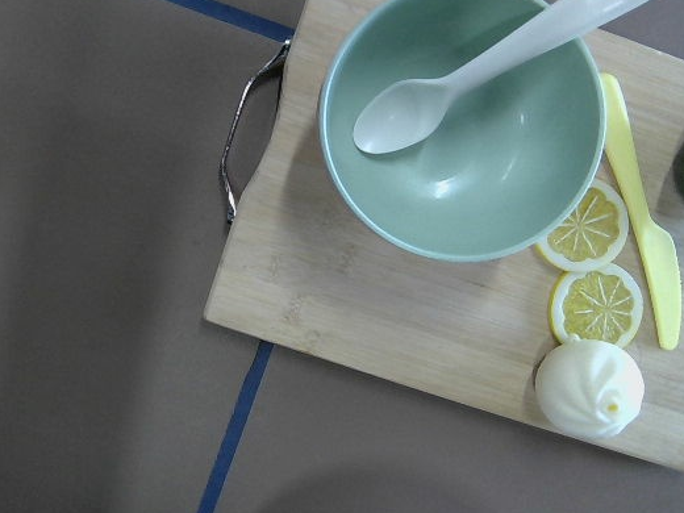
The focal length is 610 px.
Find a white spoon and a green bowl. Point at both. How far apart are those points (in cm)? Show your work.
White spoon: pixel (408, 111), depth ≈ 32.6 cm
Green bowl: pixel (475, 192), depth ≈ 33.7 cm
Difference in the image plane ≈ 5.9 cm
Depth difference = 33.7 - 32.6 = 1.1 cm
Total distance = √(difference in the image plane² + depth difference²) = √(5.9² + 1.1²) = 6.0 cm
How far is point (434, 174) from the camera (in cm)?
34.6
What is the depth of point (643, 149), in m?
0.371
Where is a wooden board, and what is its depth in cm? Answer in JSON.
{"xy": [309, 282], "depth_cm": 36.5}
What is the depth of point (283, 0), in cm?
36.5
